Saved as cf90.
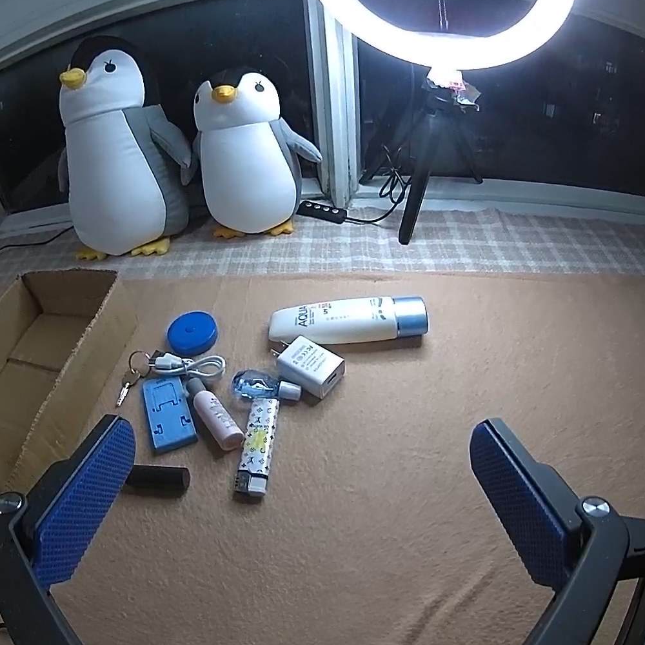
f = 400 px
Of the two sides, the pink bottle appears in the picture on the left.
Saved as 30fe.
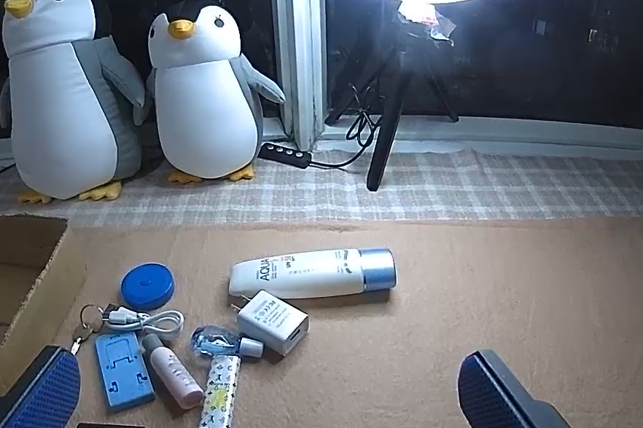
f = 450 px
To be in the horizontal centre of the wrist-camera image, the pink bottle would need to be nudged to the right.
